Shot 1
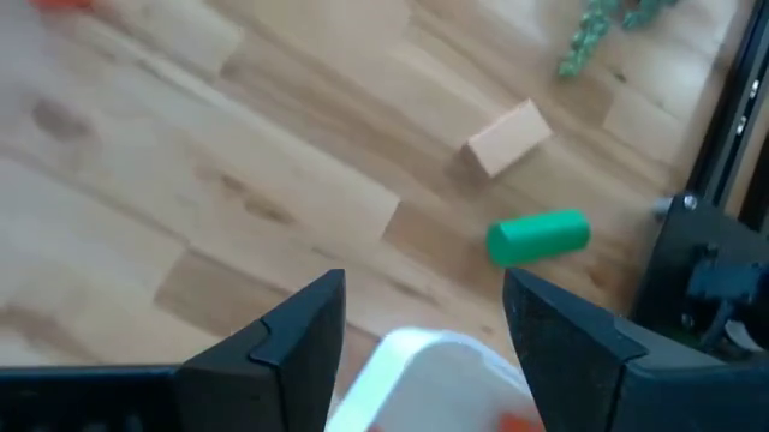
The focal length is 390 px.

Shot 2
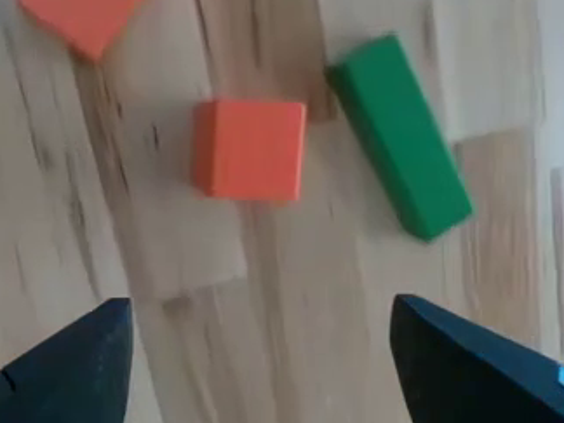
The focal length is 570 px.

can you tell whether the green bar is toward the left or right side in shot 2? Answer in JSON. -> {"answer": "right"}
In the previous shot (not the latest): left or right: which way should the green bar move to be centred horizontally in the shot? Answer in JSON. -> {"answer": "left"}
